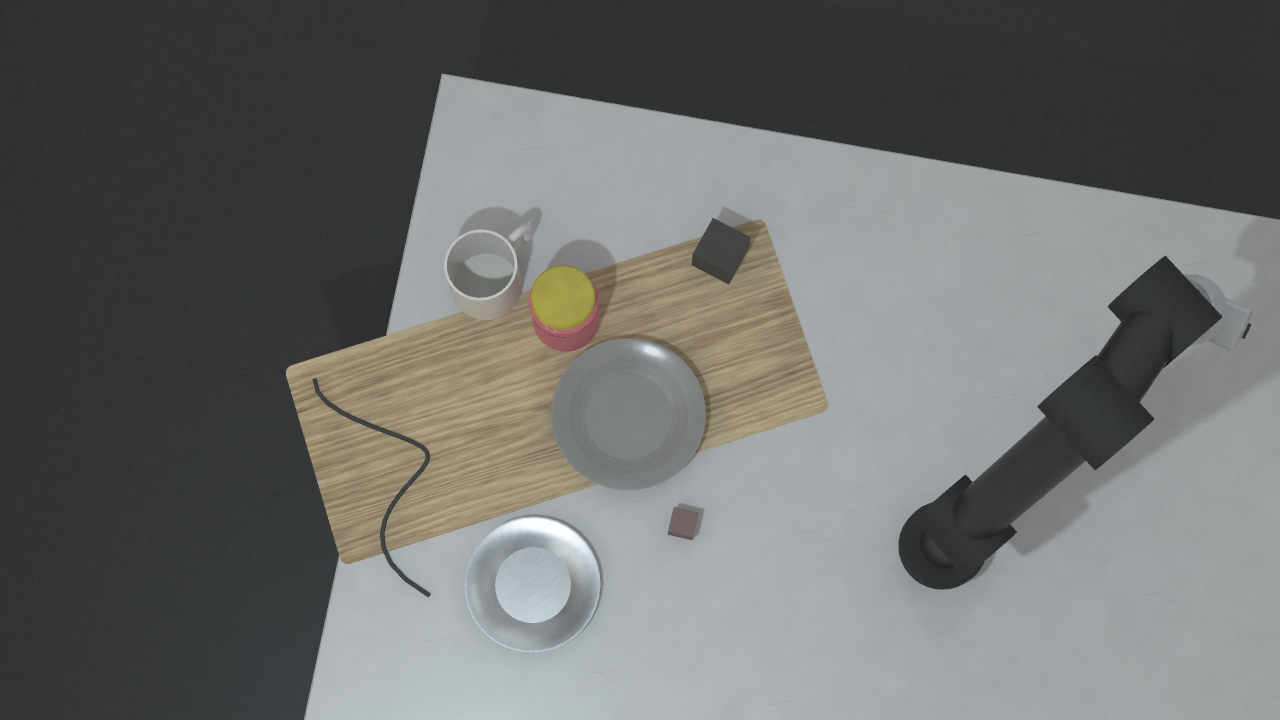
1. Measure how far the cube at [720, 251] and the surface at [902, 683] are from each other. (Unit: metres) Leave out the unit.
0.52
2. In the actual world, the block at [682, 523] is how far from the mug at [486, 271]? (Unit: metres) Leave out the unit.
0.37
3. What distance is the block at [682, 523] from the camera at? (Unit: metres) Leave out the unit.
2.32
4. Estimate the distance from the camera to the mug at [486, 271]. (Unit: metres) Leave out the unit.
2.40
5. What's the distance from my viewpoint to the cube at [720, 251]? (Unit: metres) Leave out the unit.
2.36
